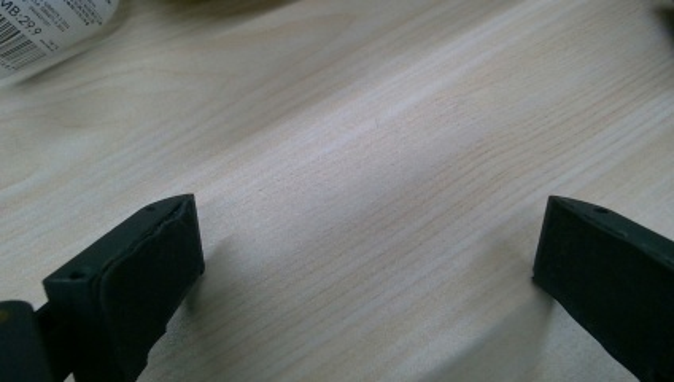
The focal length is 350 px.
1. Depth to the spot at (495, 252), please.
9.9 centimetres
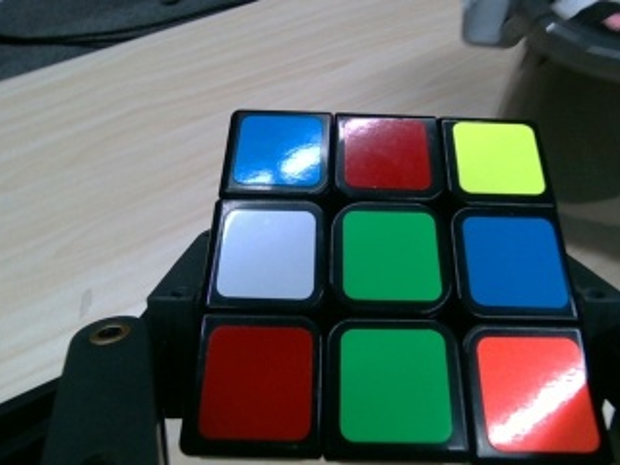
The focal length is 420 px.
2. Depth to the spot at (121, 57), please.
35.0 centimetres
